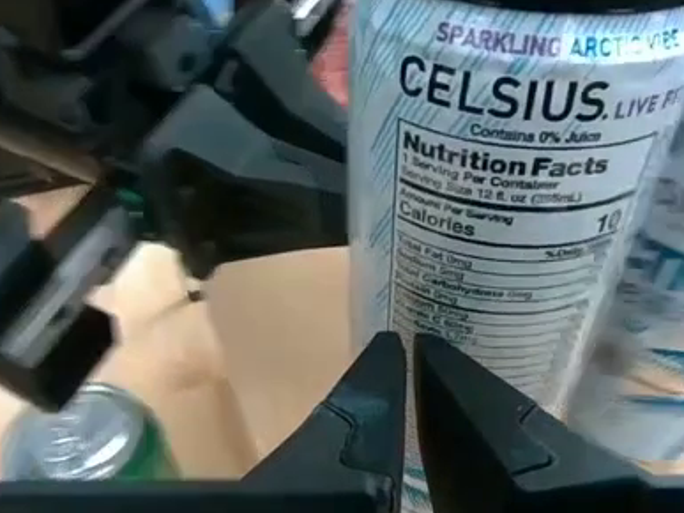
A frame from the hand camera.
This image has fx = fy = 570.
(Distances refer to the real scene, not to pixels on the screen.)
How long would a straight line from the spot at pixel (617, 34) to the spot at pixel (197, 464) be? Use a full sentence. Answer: The distance separating the spot at pixel (617, 34) and the spot at pixel (197, 464) is roughly 34.4 cm.
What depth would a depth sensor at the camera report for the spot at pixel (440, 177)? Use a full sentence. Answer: The photo places the spot at pixel (440, 177) at a depth of 8.9 cm.
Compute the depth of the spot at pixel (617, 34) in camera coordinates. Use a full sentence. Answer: From the lens, the spot at pixel (617, 34) is about 7.4 cm away.
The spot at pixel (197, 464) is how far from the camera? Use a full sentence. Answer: Seen from the camera, the spot at pixel (197, 464) lies at a depth of 35.4 cm.
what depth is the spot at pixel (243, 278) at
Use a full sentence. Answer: The estimated depth of the spot at pixel (243, 278) from the camera is 26.7 cm.
